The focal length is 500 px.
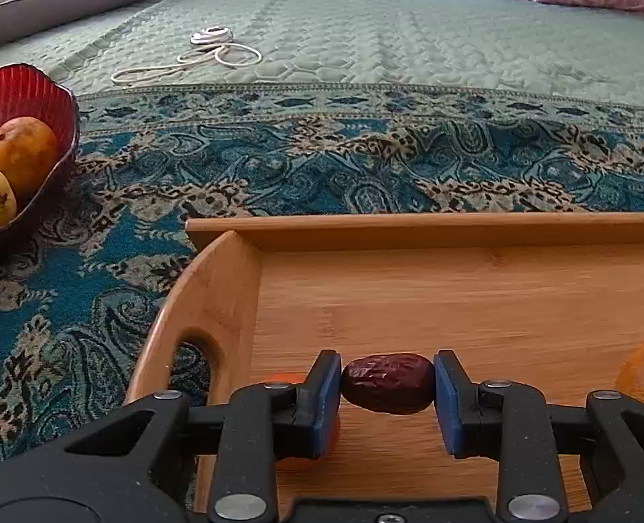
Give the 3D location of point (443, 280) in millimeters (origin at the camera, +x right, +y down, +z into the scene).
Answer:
(62, 10, 254)

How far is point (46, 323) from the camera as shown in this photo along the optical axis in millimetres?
243

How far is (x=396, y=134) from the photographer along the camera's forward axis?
1.210ft

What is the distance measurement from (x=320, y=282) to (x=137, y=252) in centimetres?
11.5

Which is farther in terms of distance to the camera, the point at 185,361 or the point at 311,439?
the point at 185,361

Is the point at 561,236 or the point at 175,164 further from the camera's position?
the point at 175,164

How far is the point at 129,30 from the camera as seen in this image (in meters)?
0.791

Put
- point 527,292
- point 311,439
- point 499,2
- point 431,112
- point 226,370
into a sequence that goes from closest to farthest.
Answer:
1. point 311,439
2. point 226,370
3. point 527,292
4. point 431,112
5. point 499,2

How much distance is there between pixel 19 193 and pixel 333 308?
0.826 ft

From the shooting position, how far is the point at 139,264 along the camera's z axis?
0.278 metres

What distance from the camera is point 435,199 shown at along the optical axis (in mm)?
324

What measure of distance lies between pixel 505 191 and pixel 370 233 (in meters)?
0.125

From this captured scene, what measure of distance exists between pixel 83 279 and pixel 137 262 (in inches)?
1.37

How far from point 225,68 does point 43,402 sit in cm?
46.3

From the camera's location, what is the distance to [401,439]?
18.7 cm

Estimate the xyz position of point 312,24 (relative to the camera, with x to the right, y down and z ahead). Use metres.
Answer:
(-0.024, -0.378, 0.740)

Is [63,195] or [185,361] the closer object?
[185,361]

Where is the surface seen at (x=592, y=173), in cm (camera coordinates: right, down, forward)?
(21.3, -6.9, 35.2)

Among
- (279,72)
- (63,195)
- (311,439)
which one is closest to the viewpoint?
(311,439)

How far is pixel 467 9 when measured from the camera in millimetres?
866

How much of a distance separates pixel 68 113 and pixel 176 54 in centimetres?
33.4

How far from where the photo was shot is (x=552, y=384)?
0.653 ft

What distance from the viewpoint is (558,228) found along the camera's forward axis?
0.264 metres
